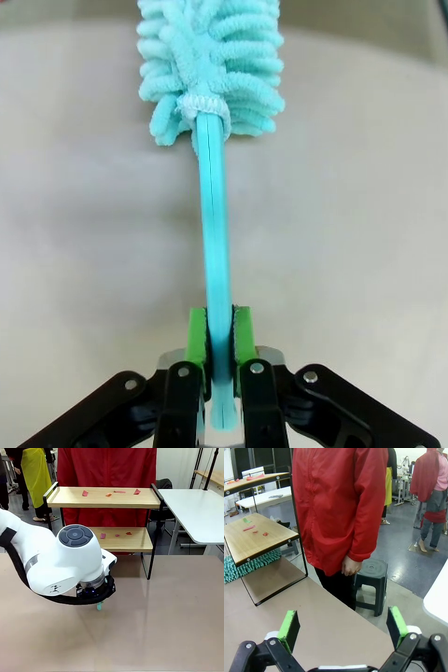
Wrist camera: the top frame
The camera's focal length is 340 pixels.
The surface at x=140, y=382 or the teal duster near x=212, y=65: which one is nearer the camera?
The surface at x=140, y=382.
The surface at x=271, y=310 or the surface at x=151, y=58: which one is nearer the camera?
The surface at x=151, y=58.
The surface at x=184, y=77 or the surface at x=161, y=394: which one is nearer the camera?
The surface at x=161, y=394.
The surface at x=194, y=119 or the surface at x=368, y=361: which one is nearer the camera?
The surface at x=194, y=119.
